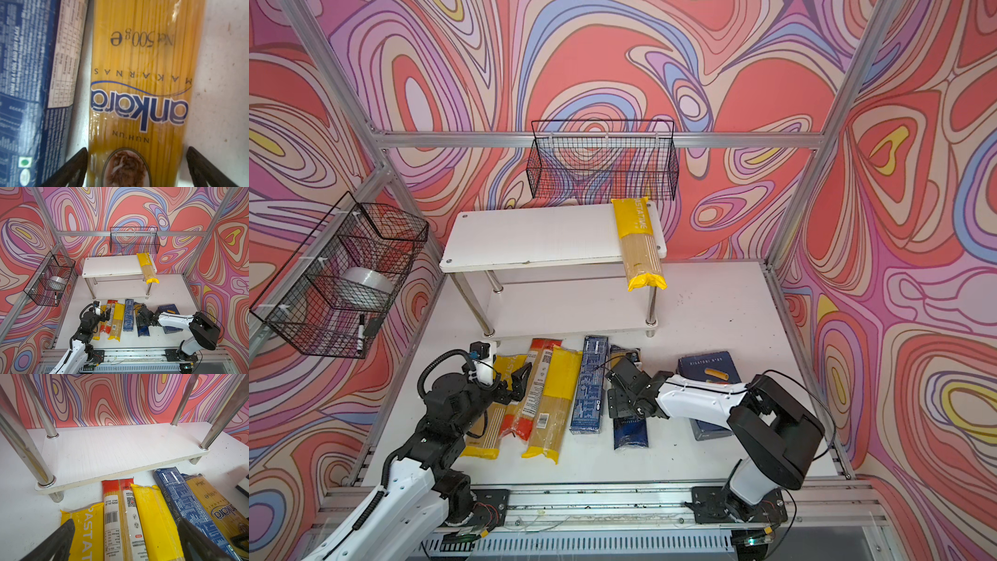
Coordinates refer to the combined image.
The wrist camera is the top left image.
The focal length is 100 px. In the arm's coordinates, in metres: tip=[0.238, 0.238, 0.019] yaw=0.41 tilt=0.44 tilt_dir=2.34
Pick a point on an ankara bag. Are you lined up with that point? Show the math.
Ankara bag: at (138, 81)
Spot straight below the gripper: (134, 152)
Gap right in the image ≈ 0.005 m
Gap up in the image ≈ 0.060 m
Image right, in the arm's axes = (cos(yaw), sin(yaw)) = (cos(0.41), sin(0.41)) = (0.917, 0.399)
Image up, in the arm's axes = (-sin(yaw), cos(yaw)) = (-0.399, 0.917)
Move = gap right · image right + gap up · image up = 0.005 · (0.917, 0.399) + 0.060 · (-0.399, 0.917) = (-0.019, 0.057) m
New position = tip + move = (0.238, 0.238) + (-0.019, 0.057) = (0.219, 0.295) m
Length of the move = √((-0.019)² + 0.057²) = 0.060 m
Lined up (within 0.02 m)? 0.060 ≥ 0.02, so no
